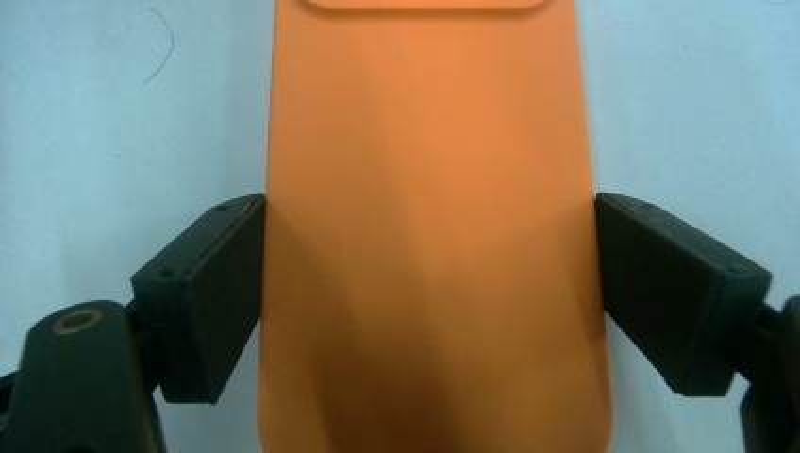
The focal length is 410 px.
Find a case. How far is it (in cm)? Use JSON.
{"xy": [429, 234], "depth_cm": 8.4}
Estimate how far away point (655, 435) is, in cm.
9.7
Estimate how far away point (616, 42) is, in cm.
11.4
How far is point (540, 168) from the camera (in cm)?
8.8
